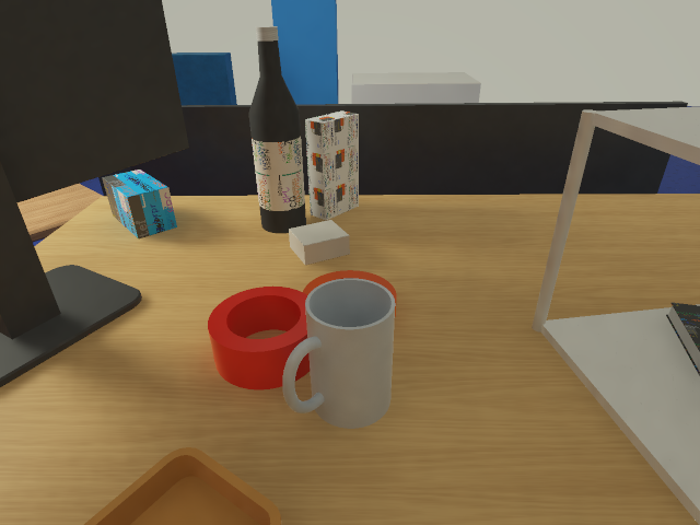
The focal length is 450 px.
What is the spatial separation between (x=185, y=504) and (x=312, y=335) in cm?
15.6

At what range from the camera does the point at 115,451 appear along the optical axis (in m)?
0.385

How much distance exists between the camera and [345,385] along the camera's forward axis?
37.8 cm

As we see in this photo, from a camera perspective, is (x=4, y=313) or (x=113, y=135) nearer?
(x=4, y=313)

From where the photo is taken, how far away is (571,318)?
0.522 meters

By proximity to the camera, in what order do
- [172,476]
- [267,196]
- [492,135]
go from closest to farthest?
[172,476] < [267,196] < [492,135]

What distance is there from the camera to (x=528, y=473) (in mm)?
363

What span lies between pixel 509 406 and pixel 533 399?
0.086 feet

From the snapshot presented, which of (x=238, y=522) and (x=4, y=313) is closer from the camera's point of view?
(x=238, y=522)

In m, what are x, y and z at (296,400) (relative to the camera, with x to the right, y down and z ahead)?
(-0.043, 0.113, 0.370)

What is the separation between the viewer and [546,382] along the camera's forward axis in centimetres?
45.0

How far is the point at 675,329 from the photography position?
0.501 metres

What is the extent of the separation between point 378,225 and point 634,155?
65.6 cm

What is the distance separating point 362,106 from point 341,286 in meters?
0.659

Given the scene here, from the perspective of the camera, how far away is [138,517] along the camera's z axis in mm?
332

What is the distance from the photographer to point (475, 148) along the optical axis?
1008mm

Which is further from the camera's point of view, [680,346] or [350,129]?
[350,129]

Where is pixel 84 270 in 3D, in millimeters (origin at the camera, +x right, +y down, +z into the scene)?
(-367, 11, 630)

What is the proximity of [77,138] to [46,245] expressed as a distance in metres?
0.271

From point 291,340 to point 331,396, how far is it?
2.88 inches

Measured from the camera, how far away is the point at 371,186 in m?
1.056

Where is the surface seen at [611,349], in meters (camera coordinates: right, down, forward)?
(0.274, 0.091, 0.475)

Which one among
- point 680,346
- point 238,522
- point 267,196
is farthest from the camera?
point 267,196
